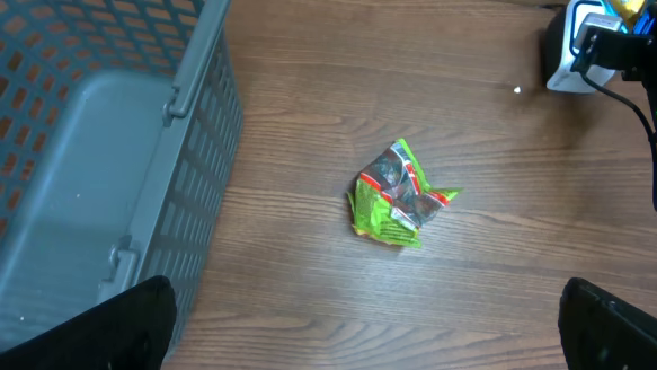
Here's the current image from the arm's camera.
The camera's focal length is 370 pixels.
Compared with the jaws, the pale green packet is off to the right.
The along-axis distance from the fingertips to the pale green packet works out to 344 mm.
